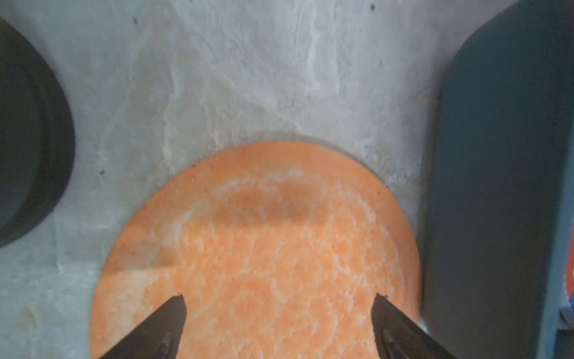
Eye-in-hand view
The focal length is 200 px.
The orange coaster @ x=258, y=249 is located thirty millimetres from the end effector's fingertips.
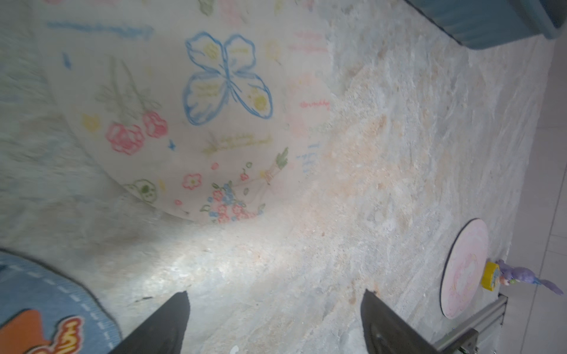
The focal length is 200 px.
The white butterfly coaster @ x=215, y=107 is located one hundred six millimetres from the end effector's fingertips.
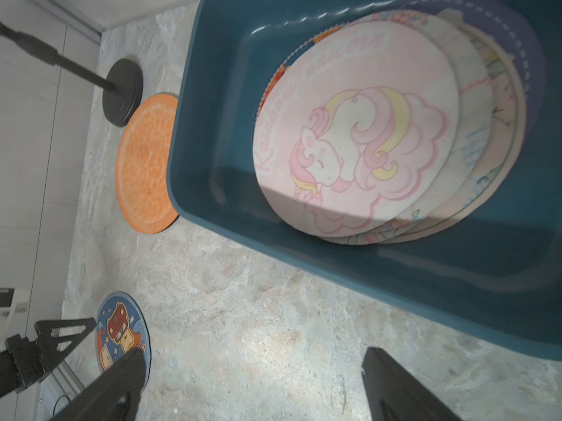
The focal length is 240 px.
The pink unicorn coaster @ x=353, y=127 is located two hundred one millimetres from the end effector's fingertips.
